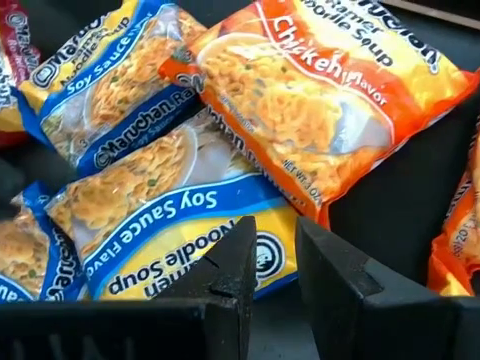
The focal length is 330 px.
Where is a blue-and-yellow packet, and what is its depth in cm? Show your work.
Location: (103, 105)
Edge pixels: (50, 145), (193, 19)
Size in pixels = sqrt((193 - 50)**2 + (145 - 19)**2) = 191 px
Actual size ~ 12.9 cm
Distance = focal length * actual size / size in pixels = 330 * 12.9 / 191 = 22.3 cm
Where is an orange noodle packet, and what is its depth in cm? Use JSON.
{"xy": [323, 83], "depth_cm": 15.3}
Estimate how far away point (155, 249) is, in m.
0.168
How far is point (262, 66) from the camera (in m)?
0.161
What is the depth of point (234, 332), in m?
0.062
